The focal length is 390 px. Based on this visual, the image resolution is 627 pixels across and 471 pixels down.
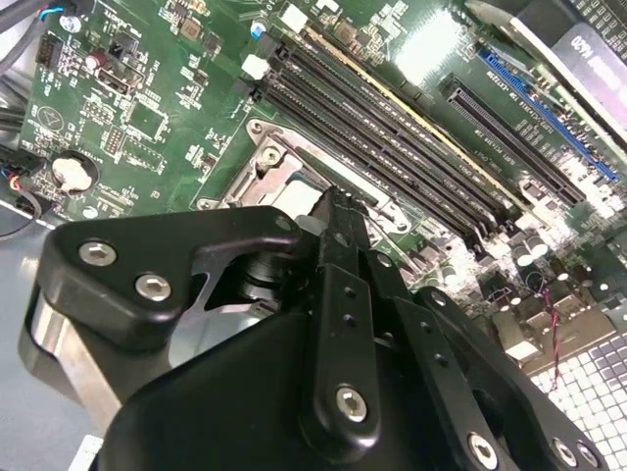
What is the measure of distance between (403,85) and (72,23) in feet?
0.467

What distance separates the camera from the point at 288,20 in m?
0.139

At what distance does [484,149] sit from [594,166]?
5.4 centimetres

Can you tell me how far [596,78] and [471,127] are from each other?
0.266 ft

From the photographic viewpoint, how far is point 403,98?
171 millimetres

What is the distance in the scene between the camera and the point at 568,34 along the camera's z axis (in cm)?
9.3

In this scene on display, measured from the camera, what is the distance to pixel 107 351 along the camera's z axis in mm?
67

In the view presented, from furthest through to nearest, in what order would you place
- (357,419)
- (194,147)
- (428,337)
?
(194,147) > (428,337) > (357,419)

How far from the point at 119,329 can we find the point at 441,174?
0.163m

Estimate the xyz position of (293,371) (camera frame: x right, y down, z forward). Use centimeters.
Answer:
(-0.3, 2.6, 7.2)

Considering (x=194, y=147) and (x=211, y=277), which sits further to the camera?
(x=194, y=147)

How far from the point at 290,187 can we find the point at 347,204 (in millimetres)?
51

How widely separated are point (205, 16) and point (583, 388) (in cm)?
25.9

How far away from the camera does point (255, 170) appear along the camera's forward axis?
0.194m

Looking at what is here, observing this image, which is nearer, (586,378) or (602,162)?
(602,162)

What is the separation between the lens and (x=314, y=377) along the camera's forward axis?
0.213ft

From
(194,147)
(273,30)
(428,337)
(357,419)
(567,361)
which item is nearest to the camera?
(357,419)

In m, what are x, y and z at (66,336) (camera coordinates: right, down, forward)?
(-0.044, 0.018, 0.069)

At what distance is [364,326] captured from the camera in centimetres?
8.3

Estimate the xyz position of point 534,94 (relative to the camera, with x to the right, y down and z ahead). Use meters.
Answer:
(0.082, -0.051, 0.142)

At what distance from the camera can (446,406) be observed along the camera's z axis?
6.9 centimetres

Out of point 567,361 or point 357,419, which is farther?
point 567,361

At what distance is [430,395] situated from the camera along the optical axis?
0.235 ft
